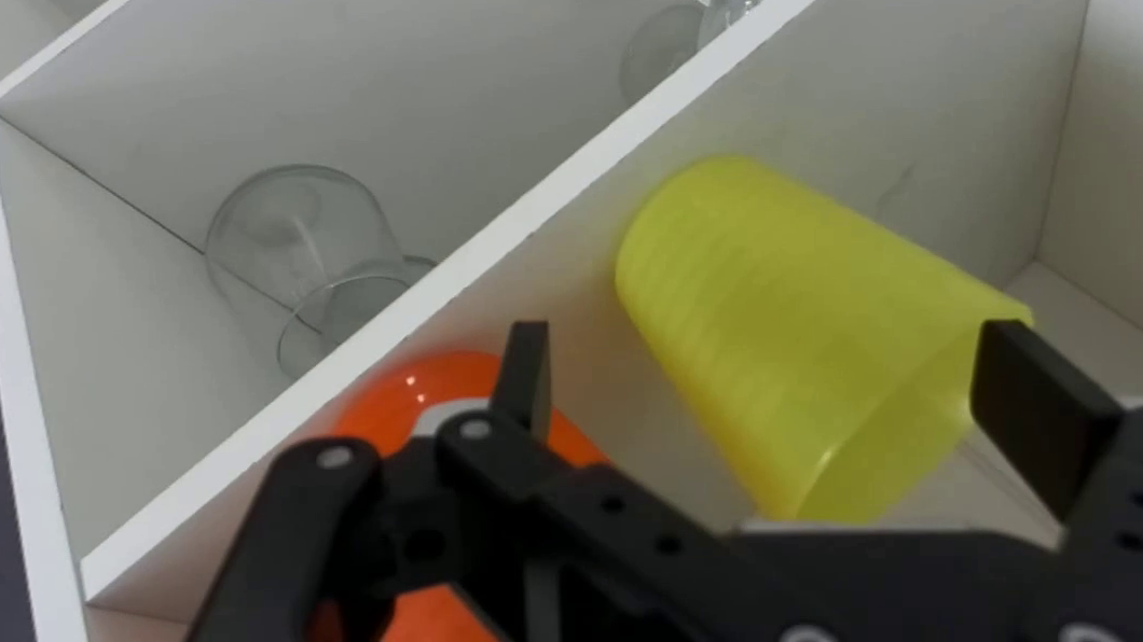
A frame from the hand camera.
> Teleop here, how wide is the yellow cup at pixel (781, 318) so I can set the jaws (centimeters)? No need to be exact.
7 centimeters
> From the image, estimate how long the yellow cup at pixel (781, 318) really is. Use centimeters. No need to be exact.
10 centimeters
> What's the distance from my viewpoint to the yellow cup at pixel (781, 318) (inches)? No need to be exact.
7 inches
